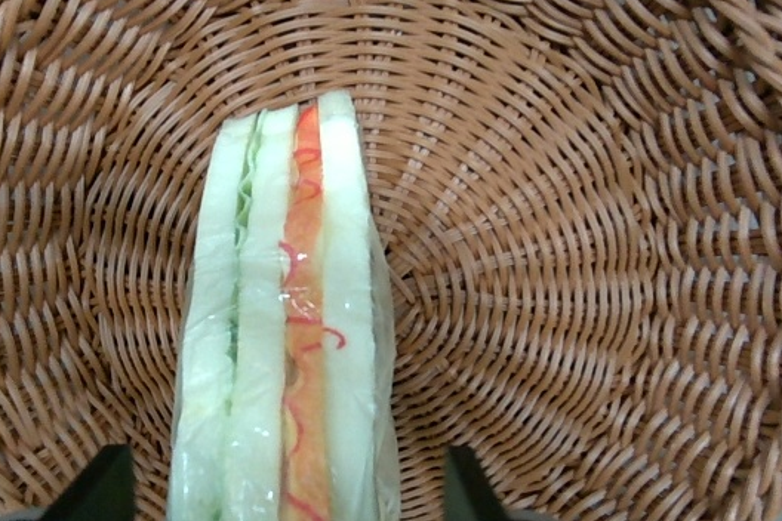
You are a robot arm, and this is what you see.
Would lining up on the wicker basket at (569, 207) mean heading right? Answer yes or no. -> yes
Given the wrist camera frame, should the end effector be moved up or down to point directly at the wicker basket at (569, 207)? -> up
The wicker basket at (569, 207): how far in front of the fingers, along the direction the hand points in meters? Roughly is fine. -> 0.05 meters
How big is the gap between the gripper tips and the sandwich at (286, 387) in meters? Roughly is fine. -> 0.04 meters
